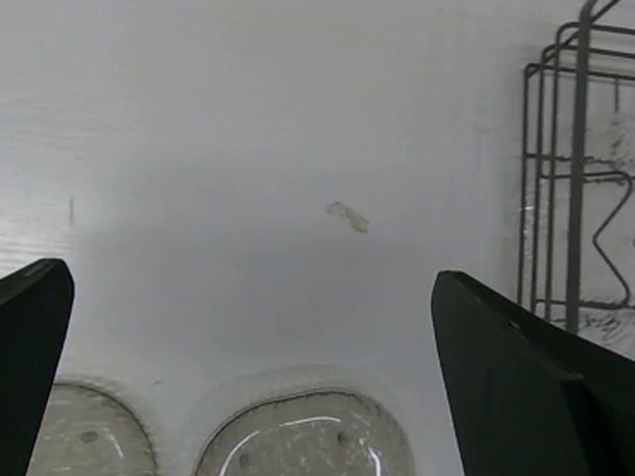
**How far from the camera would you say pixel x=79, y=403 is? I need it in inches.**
15.6 in

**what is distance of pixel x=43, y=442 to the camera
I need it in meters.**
0.392 m

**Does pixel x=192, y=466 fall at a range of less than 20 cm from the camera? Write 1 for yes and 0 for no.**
0

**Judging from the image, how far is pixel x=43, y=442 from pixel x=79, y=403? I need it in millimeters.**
30 mm

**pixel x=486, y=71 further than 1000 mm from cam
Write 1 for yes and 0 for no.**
0

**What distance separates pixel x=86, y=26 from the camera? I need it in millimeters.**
396 mm

